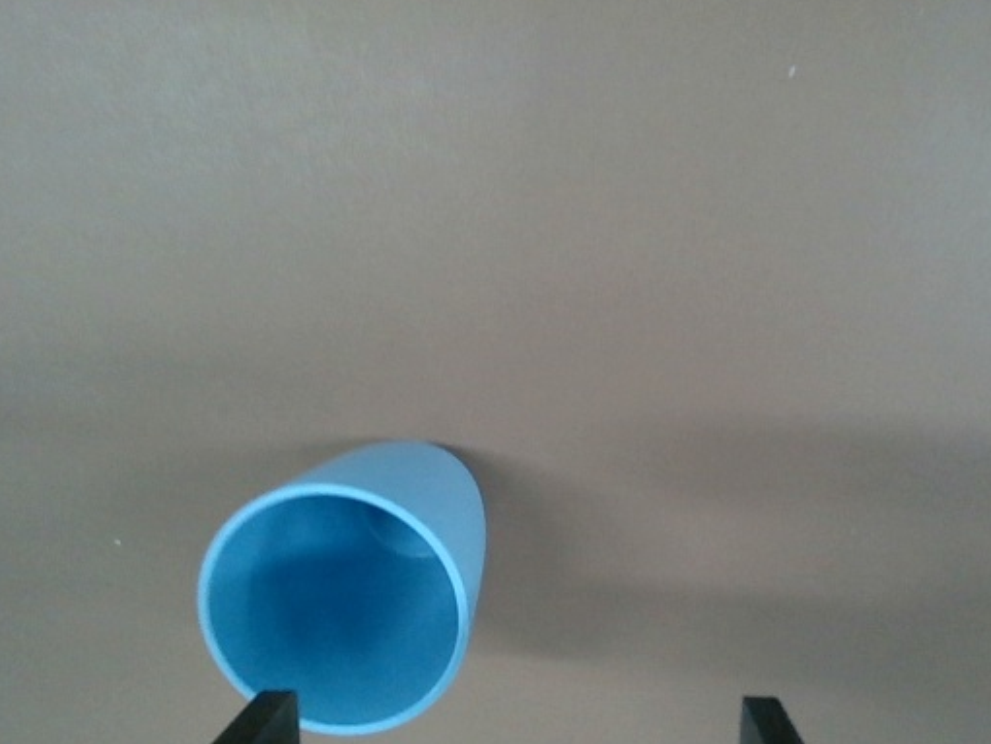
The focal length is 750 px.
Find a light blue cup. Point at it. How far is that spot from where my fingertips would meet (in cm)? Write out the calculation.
Where the fingertips would meet: at (526, 713), depth ≈ 16.4 cm
Light blue cup: at (341, 583), depth ≈ 28.5 cm
Forward = object depth − fingertip depth = 28.5 − 16.4 = 12.1 cm
Right of the fingertips ≈ -7.8 cm
Down from the fingertips ≈ -0.5 cm
Total distance = √(forward² + right² + down²) = √(12.1² + (-7.8)² + (-0.5)²) = 14.4 cm
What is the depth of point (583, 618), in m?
0.329
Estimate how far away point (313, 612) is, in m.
0.264
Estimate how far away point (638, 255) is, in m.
0.291
